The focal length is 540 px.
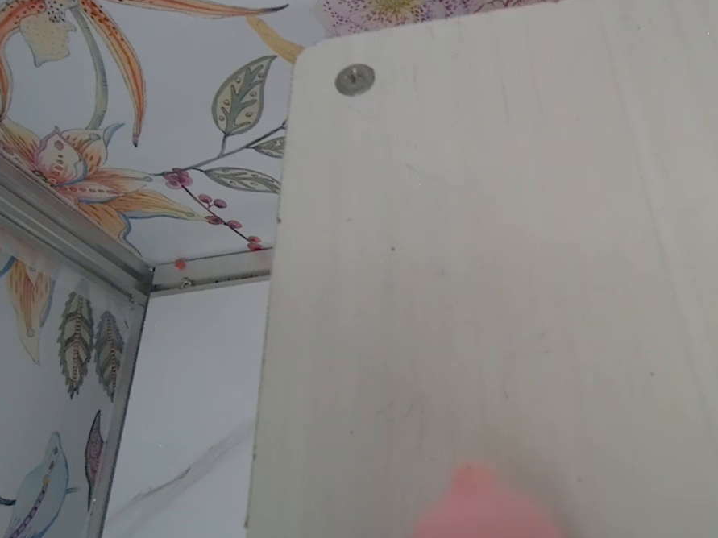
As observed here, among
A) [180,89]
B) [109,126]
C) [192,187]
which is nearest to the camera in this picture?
[180,89]

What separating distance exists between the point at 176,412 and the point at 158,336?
81 millimetres

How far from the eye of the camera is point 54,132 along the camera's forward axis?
0.50m

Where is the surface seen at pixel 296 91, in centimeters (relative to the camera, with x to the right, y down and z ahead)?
(-1.6, -5.0, 17.5)

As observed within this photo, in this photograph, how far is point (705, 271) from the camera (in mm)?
109

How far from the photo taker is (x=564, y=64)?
0.488 feet

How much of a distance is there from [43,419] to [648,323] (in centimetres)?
57.3

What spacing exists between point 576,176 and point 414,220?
0.04m

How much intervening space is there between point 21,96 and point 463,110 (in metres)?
0.42

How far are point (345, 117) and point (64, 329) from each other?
0.51m

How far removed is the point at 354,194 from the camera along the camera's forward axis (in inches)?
5.94

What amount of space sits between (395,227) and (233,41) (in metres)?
0.32

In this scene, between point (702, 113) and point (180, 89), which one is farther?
point (180, 89)

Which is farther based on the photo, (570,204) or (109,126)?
(109,126)

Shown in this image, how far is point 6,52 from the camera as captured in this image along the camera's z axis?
437 mm

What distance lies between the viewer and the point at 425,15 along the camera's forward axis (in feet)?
1.26

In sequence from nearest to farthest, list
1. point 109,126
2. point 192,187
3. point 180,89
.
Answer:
point 180,89
point 109,126
point 192,187

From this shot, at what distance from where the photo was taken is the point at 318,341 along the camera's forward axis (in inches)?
5.28

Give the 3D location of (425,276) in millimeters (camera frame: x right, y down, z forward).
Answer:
(17, 2, 133)

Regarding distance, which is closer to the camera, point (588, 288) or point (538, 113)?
point (588, 288)

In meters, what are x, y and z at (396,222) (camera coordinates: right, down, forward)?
(0.011, -0.011, 0.143)

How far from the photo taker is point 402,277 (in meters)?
0.14

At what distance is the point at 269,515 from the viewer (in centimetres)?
11.9
